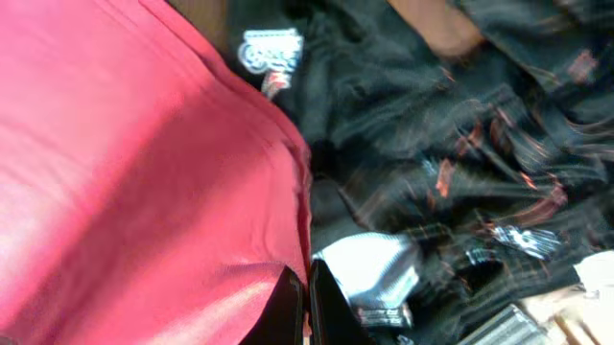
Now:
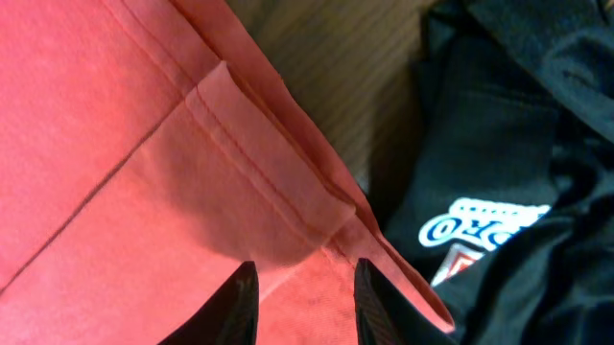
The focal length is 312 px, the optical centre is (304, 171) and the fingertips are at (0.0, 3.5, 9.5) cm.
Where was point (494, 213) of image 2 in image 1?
[267, 36]
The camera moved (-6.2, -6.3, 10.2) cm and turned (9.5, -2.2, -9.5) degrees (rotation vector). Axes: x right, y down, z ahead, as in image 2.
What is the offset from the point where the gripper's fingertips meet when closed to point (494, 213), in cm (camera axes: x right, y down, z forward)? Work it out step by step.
Same point in image 1: (267, 36)
Lens distortion: small
With the camera's turn undone = (267, 36) rotated by (-9.5, 2.2, 9.5) degrees = (298, 91)
Shift in x = 298 - 494 = -196 px
Pixels from centre = 298 - 304 = -6 px
Depth = (focal length * move right - pixels from centre * move ahead) / shift = (312 * (-6.2) - (-6) * 10.2) / (-196) = (-1934.4 - (-61.2)) / (-196) = -1873.2 / (-196) = 9.6 cm
Right of the camera = (x - centre x) * depth / focal length = (494 - 304) * 9.6 / 312 = 5.8 cm
Down from the camera = (y - centre y) * depth / focal length = (213 - 171) * 9.6 / 312 = 1.3 cm
From the fingertips = (right, down, depth) - fingertips = (5.8, 1.3, 9.6) - (0.0, 3.5, 9.5) = (5.8, -2.2, 0.1) cm
Would the fingertips close on that exact spot? no
